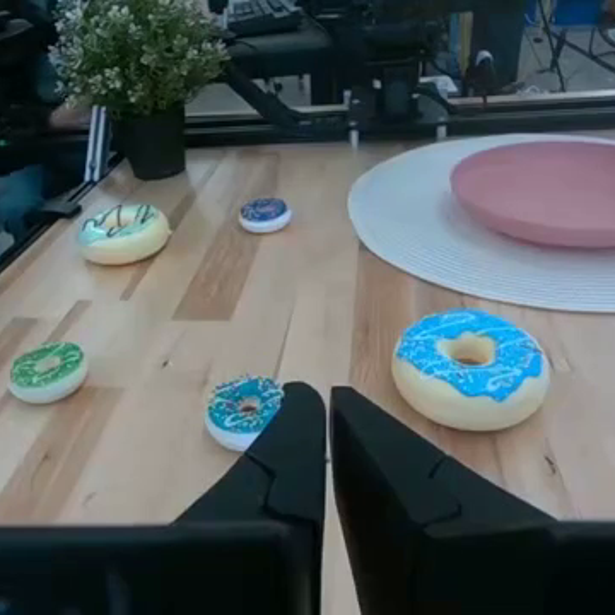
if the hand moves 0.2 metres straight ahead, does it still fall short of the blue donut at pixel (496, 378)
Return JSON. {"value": false}
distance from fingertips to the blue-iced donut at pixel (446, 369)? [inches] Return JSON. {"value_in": 7.8}
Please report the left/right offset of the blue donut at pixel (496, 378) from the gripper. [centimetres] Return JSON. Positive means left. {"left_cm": -10.3}
